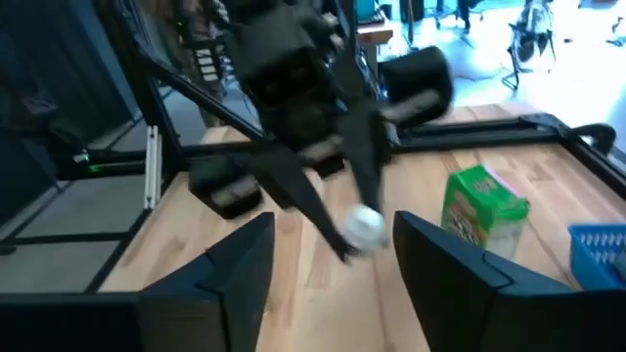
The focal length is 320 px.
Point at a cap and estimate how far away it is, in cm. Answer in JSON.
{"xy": [367, 227], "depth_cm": 15.4}
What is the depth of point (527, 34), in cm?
269.8
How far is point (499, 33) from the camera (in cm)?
359.3
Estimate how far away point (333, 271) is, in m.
0.407
